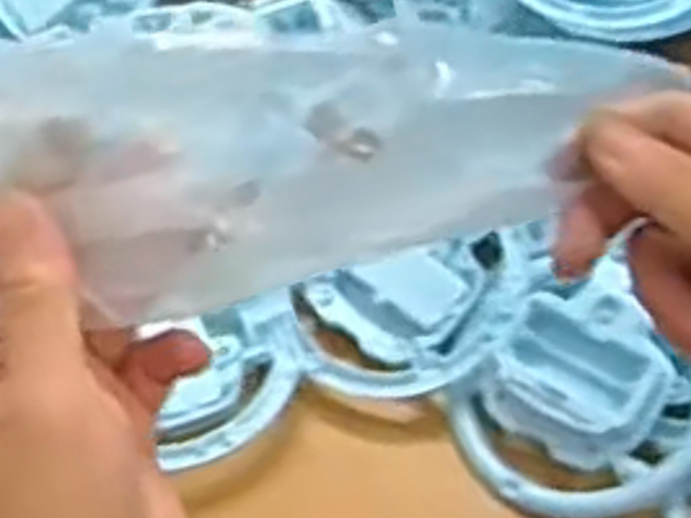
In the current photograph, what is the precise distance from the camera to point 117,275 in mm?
380

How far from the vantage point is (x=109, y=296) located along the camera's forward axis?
0.38m

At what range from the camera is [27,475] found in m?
0.35

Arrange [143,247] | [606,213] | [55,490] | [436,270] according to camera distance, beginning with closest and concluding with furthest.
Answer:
1. [55,490]
2. [143,247]
3. [606,213]
4. [436,270]

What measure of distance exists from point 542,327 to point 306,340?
0.304ft

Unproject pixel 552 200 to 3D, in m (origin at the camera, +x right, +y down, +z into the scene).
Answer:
(0.059, -0.017, 0.421)

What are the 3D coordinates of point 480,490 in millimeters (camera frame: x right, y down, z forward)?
(50, 87, 557)

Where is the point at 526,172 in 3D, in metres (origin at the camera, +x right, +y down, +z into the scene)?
(0.051, -0.025, 0.417)

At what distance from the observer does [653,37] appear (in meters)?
0.61

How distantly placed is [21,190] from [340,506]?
0.23 meters

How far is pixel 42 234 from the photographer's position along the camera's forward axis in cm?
36.8

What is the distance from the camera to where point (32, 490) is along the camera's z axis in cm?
34.7

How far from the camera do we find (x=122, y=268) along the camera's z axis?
380 millimetres

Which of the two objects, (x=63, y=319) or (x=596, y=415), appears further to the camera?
(x=596, y=415)

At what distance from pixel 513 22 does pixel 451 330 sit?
15.2 cm

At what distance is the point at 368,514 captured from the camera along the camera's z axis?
55.9cm

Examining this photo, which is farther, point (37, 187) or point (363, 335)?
point (363, 335)

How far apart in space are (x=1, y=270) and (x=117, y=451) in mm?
54

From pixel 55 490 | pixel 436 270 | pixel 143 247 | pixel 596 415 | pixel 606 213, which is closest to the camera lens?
pixel 55 490

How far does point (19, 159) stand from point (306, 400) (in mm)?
235

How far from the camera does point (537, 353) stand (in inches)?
21.98

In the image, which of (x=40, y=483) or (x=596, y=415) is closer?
(x=40, y=483)

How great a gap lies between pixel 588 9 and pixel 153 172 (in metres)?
0.28
